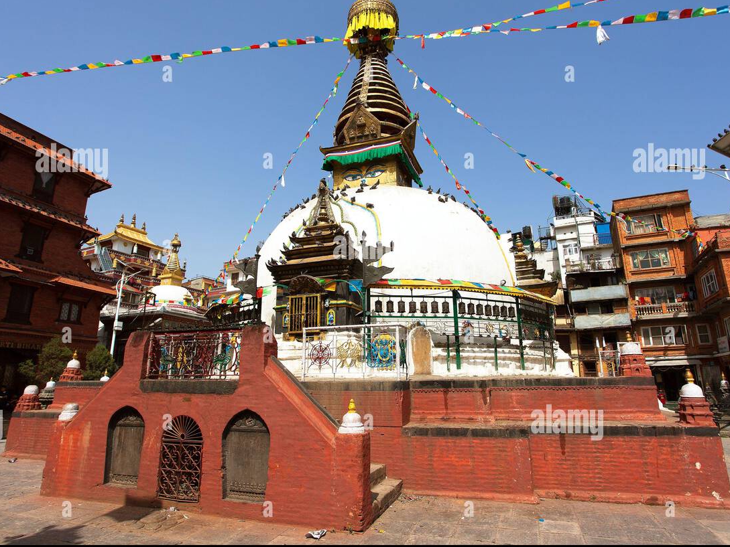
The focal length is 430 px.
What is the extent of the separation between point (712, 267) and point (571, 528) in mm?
30445

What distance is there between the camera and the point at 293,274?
49.0 ft

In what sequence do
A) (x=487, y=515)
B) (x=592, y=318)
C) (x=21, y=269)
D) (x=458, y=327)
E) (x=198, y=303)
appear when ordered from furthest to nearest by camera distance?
(x=198, y=303)
(x=592, y=318)
(x=21, y=269)
(x=458, y=327)
(x=487, y=515)

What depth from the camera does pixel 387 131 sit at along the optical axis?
25.6 metres

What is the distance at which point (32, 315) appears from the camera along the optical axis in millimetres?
23061

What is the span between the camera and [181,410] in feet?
25.2

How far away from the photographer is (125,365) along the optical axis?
27.6 ft

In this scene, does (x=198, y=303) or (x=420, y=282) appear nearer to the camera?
(x=420, y=282)

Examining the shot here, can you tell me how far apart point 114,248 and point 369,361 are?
183ft

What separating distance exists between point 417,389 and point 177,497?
485 centimetres

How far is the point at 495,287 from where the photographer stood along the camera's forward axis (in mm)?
15266

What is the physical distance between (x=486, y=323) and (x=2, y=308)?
23.3 metres

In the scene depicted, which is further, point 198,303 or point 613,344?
point 198,303

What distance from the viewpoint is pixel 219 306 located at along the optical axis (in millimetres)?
17623

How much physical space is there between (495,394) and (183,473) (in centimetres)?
617

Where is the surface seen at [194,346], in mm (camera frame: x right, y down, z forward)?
(-3195, 1375, 8092)

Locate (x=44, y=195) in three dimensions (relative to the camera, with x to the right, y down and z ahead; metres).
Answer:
(-18.33, -4.44, 24.89)

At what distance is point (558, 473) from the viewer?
26.3ft

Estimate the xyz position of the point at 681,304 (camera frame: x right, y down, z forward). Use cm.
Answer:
(2403, 240, 3237)

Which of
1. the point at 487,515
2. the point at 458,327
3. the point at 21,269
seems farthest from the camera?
the point at 21,269

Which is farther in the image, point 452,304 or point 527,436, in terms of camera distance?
point 452,304

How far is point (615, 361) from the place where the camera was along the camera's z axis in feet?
38.2

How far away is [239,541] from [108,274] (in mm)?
47304
